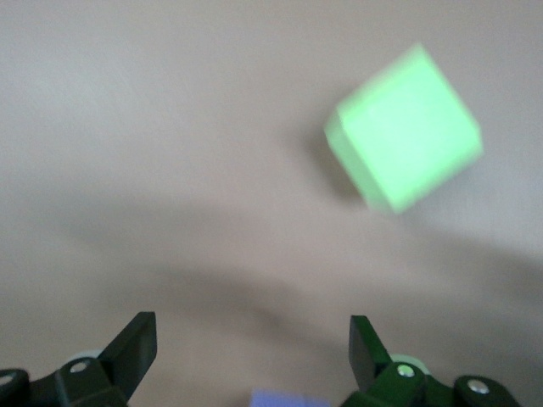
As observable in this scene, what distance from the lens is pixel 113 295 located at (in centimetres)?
25.1

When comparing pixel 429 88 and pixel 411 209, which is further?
pixel 411 209

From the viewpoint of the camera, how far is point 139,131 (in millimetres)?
246

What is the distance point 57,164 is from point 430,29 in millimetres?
295

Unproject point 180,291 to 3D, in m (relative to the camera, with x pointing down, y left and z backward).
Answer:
(0.064, 0.071, -0.248)

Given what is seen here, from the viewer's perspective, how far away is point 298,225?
0.794ft

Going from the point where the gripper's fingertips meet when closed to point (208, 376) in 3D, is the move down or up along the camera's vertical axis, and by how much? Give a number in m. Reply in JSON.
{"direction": "down", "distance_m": 0.067}

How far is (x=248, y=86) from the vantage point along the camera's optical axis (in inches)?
9.50

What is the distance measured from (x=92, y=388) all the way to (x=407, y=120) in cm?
17.9

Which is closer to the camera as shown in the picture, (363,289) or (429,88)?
(429,88)

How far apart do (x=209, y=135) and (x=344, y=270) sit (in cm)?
14.2

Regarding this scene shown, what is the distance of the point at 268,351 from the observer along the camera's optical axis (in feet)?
0.806

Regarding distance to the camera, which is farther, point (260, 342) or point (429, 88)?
point (260, 342)

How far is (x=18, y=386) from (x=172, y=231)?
15.6 cm

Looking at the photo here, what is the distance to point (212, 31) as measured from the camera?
24.1 centimetres

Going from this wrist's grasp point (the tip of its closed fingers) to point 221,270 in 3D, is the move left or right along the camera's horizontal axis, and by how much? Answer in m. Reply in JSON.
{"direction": "left", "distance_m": 0.029}

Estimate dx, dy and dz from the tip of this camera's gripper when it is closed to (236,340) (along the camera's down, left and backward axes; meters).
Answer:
(0.038, 0.018, -0.082)

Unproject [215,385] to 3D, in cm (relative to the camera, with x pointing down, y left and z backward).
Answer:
(13.6, 4.5, -24.8)

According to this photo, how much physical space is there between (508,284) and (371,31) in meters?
0.208

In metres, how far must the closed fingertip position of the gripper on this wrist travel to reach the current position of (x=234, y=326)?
0.089

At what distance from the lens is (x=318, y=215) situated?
24.1 cm

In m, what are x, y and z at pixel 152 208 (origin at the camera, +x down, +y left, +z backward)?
(0.001, 0.092, -0.247)

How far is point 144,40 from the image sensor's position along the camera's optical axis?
24.4 centimetres

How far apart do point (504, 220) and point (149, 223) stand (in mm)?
260

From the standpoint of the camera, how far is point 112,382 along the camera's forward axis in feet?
0.362
